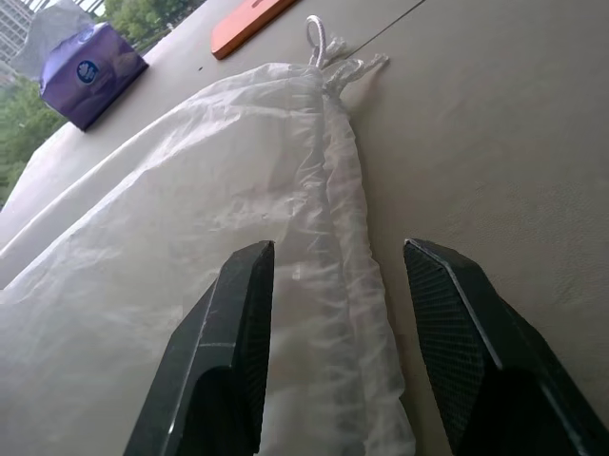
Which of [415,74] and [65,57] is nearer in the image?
[415,74]

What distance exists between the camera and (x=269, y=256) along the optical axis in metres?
0.10

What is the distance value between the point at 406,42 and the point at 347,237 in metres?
0.11

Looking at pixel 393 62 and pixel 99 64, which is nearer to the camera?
pixel 393 62

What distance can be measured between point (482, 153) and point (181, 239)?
0.350 feet

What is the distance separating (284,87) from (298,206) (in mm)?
67

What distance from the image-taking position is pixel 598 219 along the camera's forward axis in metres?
0.09

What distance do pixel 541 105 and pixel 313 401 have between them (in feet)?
0.36

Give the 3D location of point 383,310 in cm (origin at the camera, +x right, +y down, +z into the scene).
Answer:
(2.3, 2.4, 10.9)

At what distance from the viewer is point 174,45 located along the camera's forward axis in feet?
1.56

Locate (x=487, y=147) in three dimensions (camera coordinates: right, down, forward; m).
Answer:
(0.058, -0.026, 0.119)

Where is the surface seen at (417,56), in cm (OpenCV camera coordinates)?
(5.1, -7.7, 16.7)

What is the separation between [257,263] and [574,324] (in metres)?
0.07

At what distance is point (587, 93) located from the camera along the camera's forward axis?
10.9cm

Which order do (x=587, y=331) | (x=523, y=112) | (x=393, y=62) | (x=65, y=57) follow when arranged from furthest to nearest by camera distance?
(x=65, y=57), (x=393, y=62), (x=523, y=112), (x=587, y=331)

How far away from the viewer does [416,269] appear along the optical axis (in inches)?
4.03

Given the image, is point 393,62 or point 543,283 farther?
point 393,62

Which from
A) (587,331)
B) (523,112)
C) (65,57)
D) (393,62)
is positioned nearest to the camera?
(587,331)

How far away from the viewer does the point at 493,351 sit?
0.06 metres

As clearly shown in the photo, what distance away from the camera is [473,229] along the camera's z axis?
0.10 meters

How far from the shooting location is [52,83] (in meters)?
0.43

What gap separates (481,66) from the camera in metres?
0.14

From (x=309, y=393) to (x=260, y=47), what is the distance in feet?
0.90
